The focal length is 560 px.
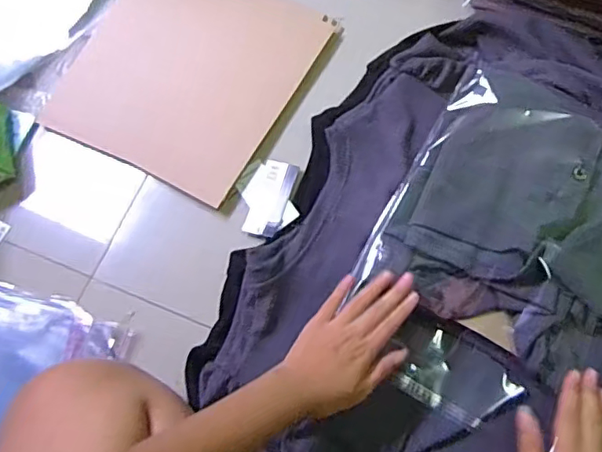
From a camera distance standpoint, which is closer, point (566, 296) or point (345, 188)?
point (566, 296)

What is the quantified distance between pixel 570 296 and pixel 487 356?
0.10 metres

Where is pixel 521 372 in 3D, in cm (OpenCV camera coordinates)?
(21.0, 13.7, 51.8)

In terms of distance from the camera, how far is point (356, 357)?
50.2 cm

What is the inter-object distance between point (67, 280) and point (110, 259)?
0.156 ft

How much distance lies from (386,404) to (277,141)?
0.31m

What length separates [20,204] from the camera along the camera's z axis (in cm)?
67.8

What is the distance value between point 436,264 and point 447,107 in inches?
7.05

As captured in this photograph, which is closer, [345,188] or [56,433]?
[56,433]

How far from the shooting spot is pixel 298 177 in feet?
2.10

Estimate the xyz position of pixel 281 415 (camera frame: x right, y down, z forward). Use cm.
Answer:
(-1.2, 14.9, 46.4)

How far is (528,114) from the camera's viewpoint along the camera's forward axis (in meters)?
0.58

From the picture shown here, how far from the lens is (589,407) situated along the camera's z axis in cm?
44.6

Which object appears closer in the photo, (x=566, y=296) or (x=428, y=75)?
(x=566, y=296)

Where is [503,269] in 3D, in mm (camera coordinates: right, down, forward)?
(201, 42, 534)

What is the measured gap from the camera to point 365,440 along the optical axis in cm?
54.7

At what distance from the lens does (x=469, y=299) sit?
54.3cm

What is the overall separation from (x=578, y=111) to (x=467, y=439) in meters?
0.36

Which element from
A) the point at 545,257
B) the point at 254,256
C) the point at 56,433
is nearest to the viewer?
the point at 56,433

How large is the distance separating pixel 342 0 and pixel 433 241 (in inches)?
13.30

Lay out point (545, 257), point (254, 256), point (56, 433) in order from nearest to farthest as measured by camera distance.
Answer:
point (56, 433), point (545, 257), point (254, 256)

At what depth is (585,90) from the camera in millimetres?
585

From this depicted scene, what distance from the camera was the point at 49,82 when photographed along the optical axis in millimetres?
721
